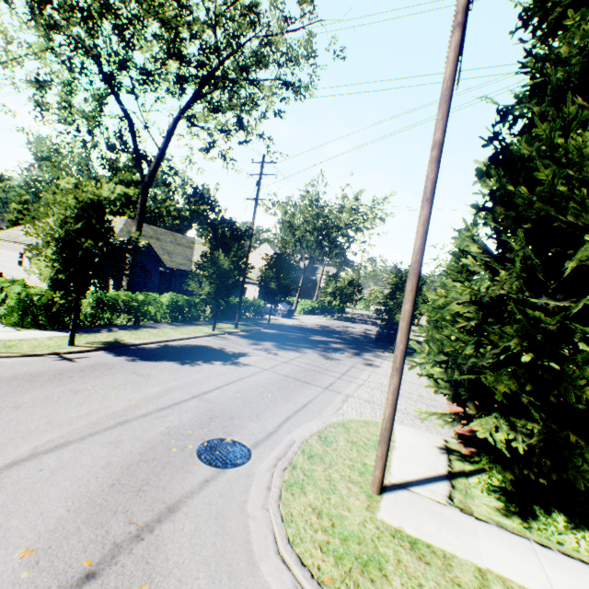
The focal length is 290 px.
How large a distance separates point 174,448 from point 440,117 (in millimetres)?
8104

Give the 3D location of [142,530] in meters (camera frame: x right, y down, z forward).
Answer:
(-2.08, 3.23, 4.03)

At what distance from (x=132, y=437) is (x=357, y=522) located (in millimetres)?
4634

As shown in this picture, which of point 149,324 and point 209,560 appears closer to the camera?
point 209,560

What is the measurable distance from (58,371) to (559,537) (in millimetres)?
12390

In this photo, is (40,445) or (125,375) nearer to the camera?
(40,445)

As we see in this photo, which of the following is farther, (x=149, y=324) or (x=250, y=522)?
(x=149, y=324)

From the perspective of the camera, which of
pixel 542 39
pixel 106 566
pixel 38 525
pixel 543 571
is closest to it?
pixel 106 566

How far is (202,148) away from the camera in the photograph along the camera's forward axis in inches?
1002

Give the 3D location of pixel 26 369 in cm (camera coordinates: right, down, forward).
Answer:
(-773, 216, 848)

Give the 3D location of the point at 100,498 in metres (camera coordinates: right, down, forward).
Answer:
(-2.93, 3.08, 4.45)

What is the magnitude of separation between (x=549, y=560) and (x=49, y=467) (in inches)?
322

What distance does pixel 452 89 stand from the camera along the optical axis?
5273 millimetres

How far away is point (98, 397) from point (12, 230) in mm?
37484

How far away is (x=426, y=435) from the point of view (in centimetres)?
838

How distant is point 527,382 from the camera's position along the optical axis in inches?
228

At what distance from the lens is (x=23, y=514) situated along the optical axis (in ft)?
13.0

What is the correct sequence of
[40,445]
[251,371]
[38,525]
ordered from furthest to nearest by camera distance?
1. [251,371]
2. [40,445]
3. [38,525]

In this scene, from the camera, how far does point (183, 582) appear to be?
11.4 feet

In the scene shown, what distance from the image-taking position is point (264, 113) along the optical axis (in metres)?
20.3

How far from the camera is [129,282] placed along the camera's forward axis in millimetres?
19031

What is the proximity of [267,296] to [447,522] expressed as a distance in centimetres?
1998

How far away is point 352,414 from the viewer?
913 cm
